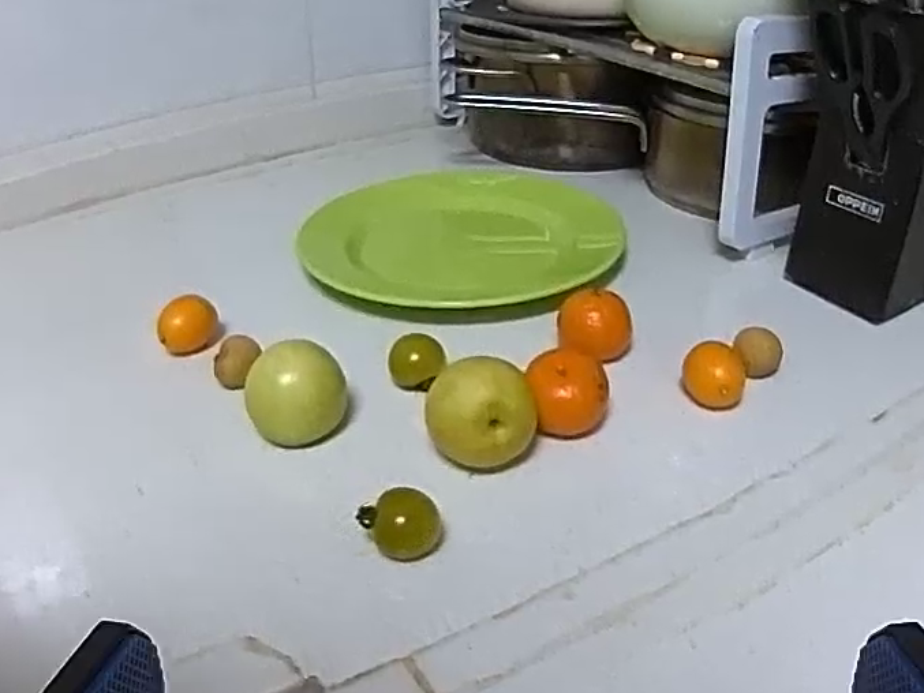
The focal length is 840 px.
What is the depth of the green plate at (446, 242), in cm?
56.9
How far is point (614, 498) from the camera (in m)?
0.364
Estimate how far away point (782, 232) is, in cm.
58.1
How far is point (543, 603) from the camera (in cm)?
31.4
